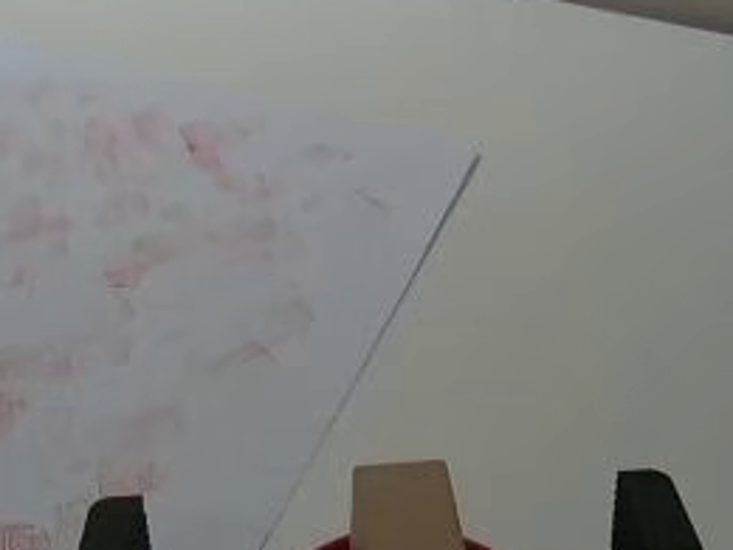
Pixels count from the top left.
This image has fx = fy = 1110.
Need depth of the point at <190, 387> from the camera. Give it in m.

0.288 m.

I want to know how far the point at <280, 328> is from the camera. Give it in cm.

30.8 cm.

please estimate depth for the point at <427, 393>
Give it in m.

0.293 m.

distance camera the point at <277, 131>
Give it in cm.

38.7 cm.

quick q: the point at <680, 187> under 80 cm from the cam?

Yep.

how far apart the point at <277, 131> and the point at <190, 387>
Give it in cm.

12.8 cm.

